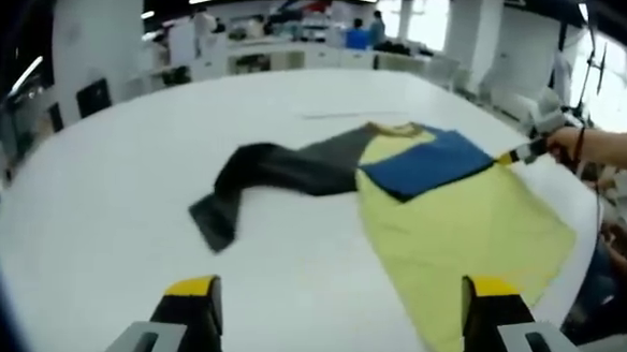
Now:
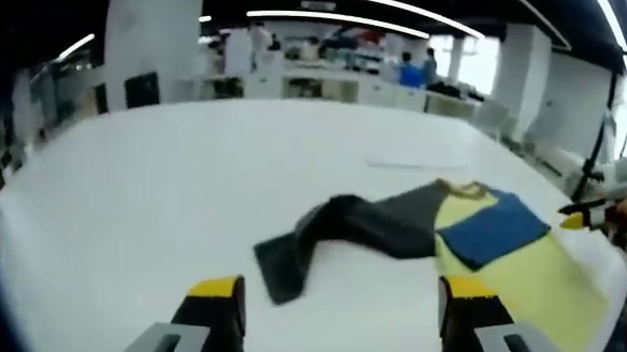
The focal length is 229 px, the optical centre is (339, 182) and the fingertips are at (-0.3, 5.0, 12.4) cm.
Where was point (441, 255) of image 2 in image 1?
[364, 190]
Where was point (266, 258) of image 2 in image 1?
[199, 214]
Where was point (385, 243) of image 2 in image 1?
[304, 183]
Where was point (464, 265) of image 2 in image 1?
[391, 197]
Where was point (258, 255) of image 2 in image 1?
[193, 216]
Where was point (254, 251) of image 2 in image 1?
[190, 212]
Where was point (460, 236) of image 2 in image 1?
[387, 171]
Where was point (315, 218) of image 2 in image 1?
[225, 168]
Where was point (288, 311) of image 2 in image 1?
[223, 258]
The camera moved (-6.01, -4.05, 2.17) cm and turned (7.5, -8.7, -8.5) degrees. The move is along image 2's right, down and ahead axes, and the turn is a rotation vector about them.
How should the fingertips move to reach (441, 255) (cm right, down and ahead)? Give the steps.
In image 1: (364, 190)
Lens distortion: too large to triangulate
Estimated depth ≈ 26.8 cm
Right of the camera ≈ 13.4 cm
Down from the camera ≈ 9.6 cm
From the fingertips = (right, down, depth) − fingertips = (13.4, 9.6, 26.8) − (-0.3, 5.0, 12.4) = (13.7, 4.6, 14.4) cm
Between the fingers? no
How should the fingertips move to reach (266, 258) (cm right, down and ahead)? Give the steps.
In image 1: (199, 214)
Lens distortion: too large to triangulate
Estimated depth ≈ 23.4 cm
Right of the camera ≈ -8.0 cm
Down from the camera ≈ 8.3 cm
From the fingertips = (right, down, depth) − fingertips = (-8.0, 8.3, 23.4) − (-0.3, 5.0, 12.4) = (-7.7, 3.3, 11.0) cm
Between the fingers? no
